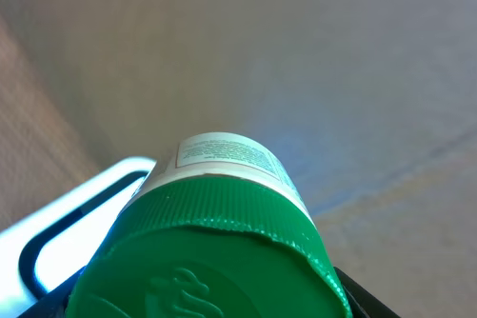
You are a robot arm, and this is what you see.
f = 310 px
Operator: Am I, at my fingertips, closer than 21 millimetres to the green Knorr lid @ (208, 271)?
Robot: No
